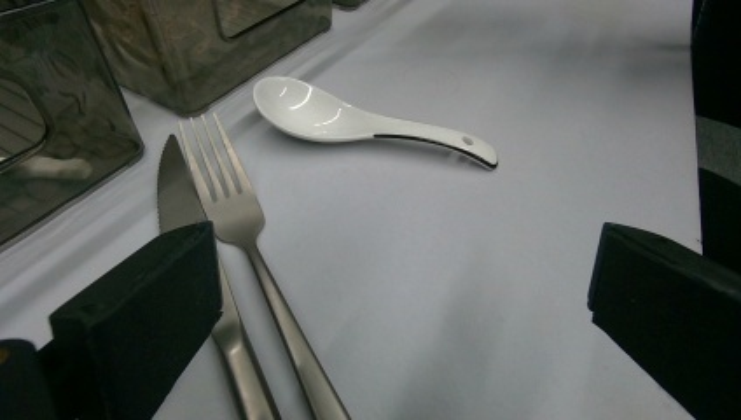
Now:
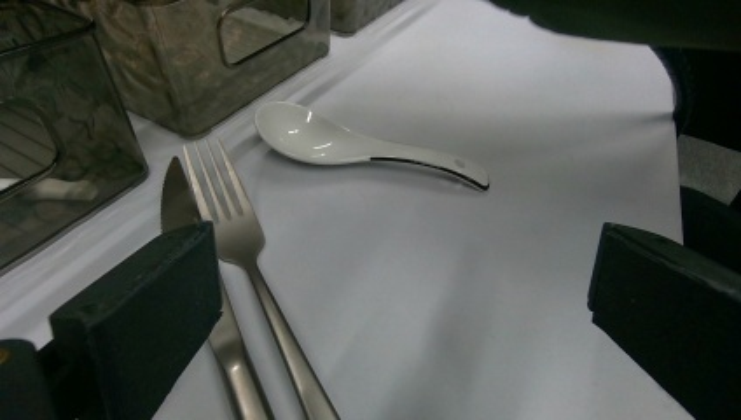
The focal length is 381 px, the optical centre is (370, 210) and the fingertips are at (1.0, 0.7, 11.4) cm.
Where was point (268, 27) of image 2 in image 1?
[267, 0]
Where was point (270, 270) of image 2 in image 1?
[270, 251]
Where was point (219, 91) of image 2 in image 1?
[217, 67]
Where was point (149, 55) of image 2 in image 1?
[141, 27]
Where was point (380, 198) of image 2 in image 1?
[384, 178]
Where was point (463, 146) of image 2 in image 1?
[471, 120]
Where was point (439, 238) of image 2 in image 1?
[445, 219]
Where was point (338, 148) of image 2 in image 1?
[340, 125]
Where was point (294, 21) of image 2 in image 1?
out of view
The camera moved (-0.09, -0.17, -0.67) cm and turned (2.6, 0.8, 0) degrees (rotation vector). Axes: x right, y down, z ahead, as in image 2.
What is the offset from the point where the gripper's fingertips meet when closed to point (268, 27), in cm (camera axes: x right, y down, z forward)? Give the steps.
Match in image 1: (267, 0)
Lens distortion: small
Corrected for the turn = (267, 0) rotated by (-2.6, -0.8, 0) degrees = (264, 21)
Parallax in y = 21 − 27 = -6 px, too small to triangulate
Depth ≈ 24.7 cm
Right of the camera ≈ -6.7 cm
Down from the camera ≈ -12.0 cm
Offset = (right, down, depth) − fingertips = (-6.7, -12.0, 24.7) − (1.0, 0.7, 11.4) = (-7.7, -12.7, 13.3) cm
Between the fingers? no
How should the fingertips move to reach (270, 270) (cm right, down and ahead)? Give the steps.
Match in image 1: (270, 251)
Lens distortion: small
Corrected for the turn = (270, 251) rotated by (-2.6, -0.8, 0) degrees = (264, 269)
Parallax in x = 264 − 270 = -6 px, too small to triangulate
Depth ≈ 16.9 cm
Right of the camera = (x − centre x) × depth / focal length = (270 − 370) × 16.9 / 381 = -4.4 cm
Down from the camera = (y − centre y) × depth / focal length = (270 − 210) × 16.9 / 381 = 2.7 cm
Offset = (right, down, depth) − fingertips = (-4.4, 2.7, 16.9) − (1.0, 0.7, 11.4) = (-5.4, 2.0, 5.5) cm
Between the fingers? no
